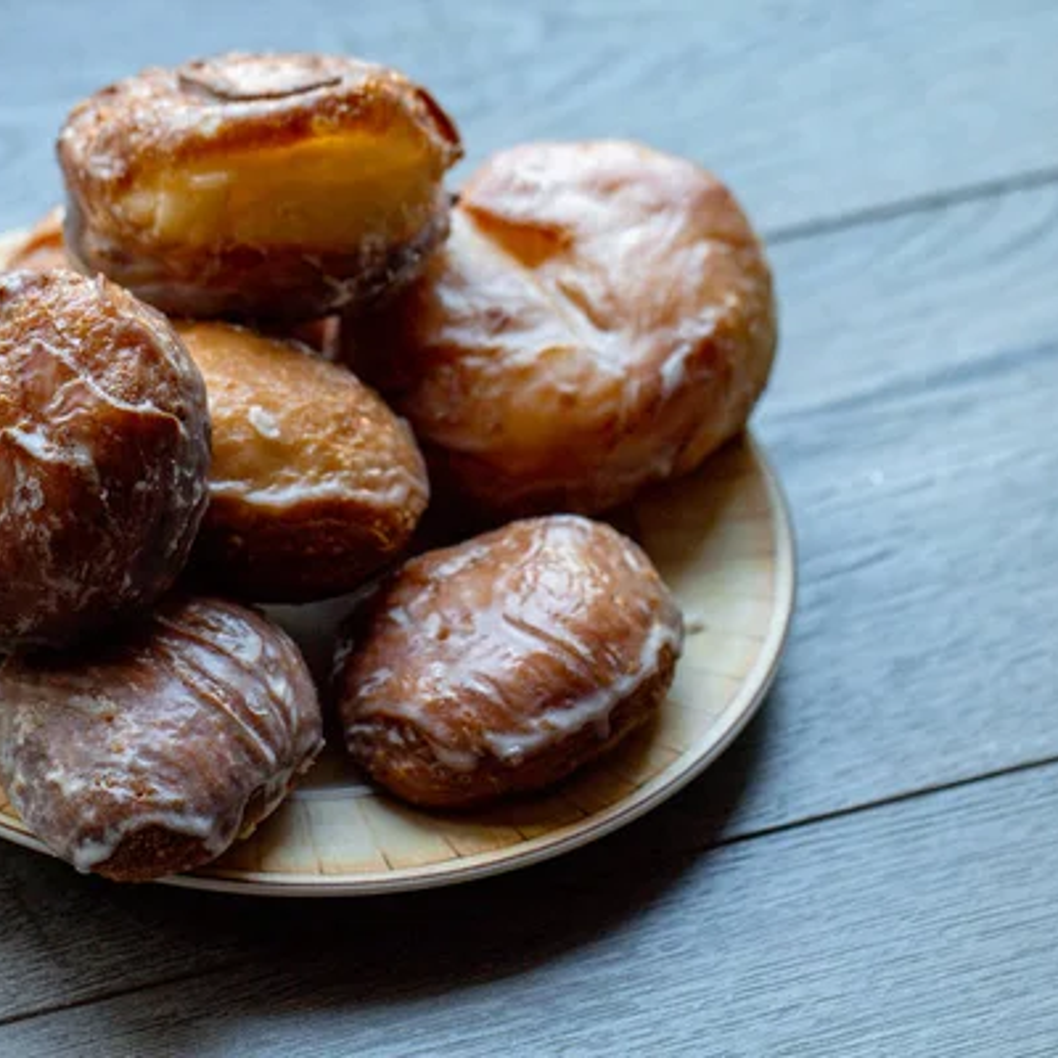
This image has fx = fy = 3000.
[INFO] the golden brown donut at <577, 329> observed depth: 0.647 m
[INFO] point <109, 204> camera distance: 0.611 m
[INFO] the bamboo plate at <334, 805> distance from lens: 0.586 m
